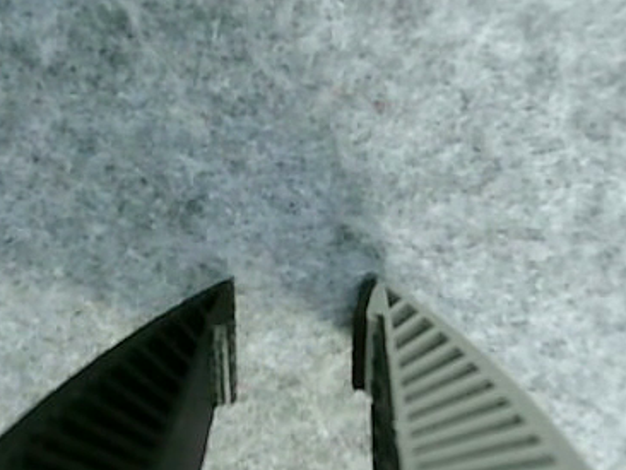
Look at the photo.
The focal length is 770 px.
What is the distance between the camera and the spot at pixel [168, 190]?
11.4 cm
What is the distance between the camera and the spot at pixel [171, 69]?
10.7 cm
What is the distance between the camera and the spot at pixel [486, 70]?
10.9 cm
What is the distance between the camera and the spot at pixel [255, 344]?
12.6 cm
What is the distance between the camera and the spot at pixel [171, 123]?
11.0 cm
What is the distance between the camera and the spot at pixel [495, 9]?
10.5 cm
